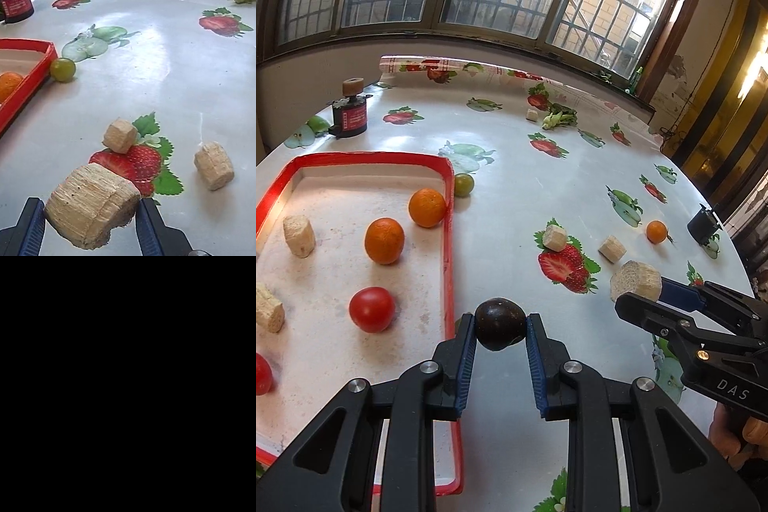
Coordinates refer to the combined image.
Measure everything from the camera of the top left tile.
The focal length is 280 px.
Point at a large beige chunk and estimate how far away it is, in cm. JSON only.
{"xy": [92, 210], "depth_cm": 10.5}
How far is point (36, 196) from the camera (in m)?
0.208
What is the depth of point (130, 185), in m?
0.113
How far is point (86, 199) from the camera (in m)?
0.108
